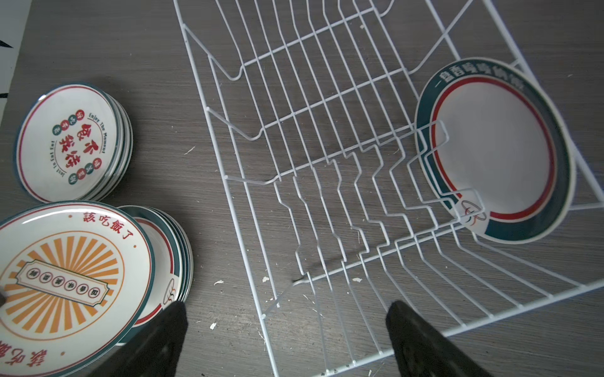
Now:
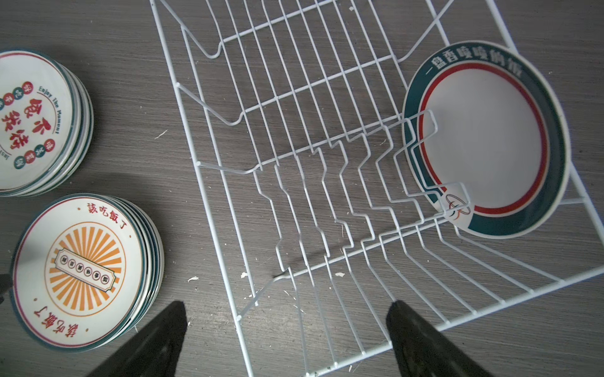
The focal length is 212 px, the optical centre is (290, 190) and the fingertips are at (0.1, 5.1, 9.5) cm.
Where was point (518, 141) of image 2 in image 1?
[528, 149]
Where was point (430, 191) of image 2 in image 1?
[444, 198]
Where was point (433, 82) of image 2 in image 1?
[442, 94]
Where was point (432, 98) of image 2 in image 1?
[442, 109]
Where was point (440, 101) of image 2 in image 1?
[450, 112]
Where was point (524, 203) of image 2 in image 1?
[538, 208]
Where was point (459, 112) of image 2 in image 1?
[469, 122]
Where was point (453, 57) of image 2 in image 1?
[459, 71]
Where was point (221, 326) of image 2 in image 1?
[244, 327]
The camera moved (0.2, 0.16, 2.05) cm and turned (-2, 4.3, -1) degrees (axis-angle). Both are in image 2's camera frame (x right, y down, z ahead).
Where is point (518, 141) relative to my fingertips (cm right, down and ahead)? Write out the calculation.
Same point in image 1: (528, 149)
Lens distortion: small
Without the rotation = (528, 149) rotated by (2, -4.3, 1) degrees = (497, 148)
Shift in x = 497 - 518 = -21 px
Pixels from centre = 497 - 290 = 207 px
Depth = (focal length * move right - pixels from centre * move ahead) / shift = (212 * 0.2 - 207 * 2.05) / (-21) = (42.4 - 424.35) / (-21) = -381.95 / (-21) = 18.2 cm
Right of the camera ~ 19.7 cm
Down from the camera ~ -4.0 cm
From the fingertips = (right, down, depth) - fingertips = (19.7, -4.0, 18.2) - (0.1, 5.1, 9.5) = (19.6, -9.1, 8.7) cm
Would closing now pinch that exact spot? no
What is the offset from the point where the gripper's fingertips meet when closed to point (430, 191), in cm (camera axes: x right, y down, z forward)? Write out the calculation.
Same point in image 1: (444, 198)
Lens distortion: small
Without the rotation = (444, 198) rotated by (2, -4.3, 1) degrees = (421, 193)
Shift in x = 421 - 430 = -9 px, too small to triangulate
Estimated depth ~ 23.7 cm
Right of the camera = (x - centre x) * depth / focal length = (430 - 290) * 23.7 / 212 = 15.7 cm
Down from the camera = (y - centre y) * depth / focal length = (191 - 190) * 23.7 / 212 = 0.1 cm
From the fingertips = (right, down, depth) - fingertips = (15.7, 0.1, 23.7) - (0.1, 5.1, 9.5) = (15.6, -5.0, 14.2) cm
Would closing now pinch that exact spot? no
